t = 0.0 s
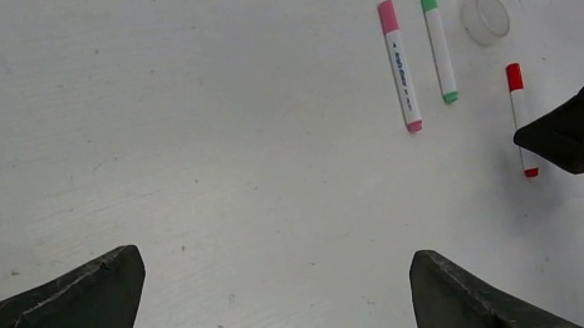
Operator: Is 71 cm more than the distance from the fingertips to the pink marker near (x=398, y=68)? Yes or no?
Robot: Yes
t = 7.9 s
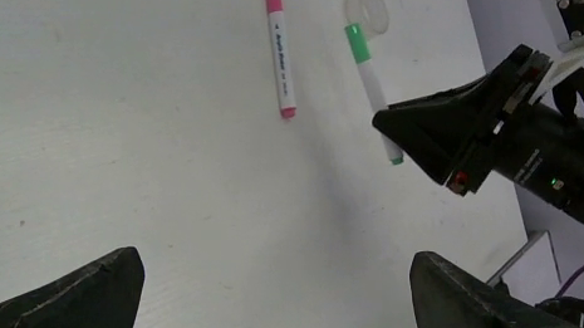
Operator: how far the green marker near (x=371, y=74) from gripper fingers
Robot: Approximately 28.6 cm
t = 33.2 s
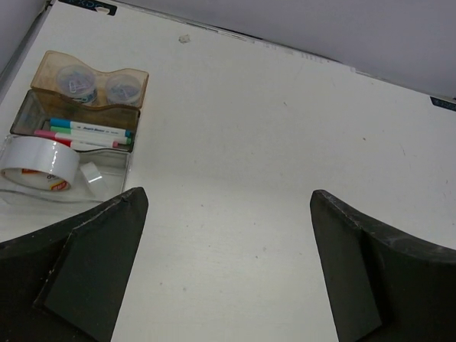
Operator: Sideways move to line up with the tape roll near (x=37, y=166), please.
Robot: 24.4 cm to the left
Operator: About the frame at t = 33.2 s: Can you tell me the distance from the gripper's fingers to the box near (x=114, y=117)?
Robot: Approximately 40.4 cm
